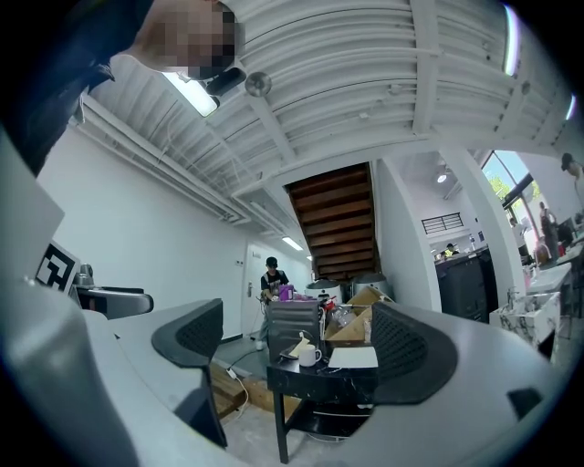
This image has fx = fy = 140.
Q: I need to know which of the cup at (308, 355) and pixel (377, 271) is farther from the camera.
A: Pixel (377, 271).
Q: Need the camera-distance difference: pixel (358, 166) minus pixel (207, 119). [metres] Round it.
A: 0.7 m.
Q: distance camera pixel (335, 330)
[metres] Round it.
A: 1.1 m.
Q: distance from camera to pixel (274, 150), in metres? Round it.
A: 1.6 m.
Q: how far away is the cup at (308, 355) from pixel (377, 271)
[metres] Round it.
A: 2.6 m.
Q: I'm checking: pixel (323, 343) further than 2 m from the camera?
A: No.
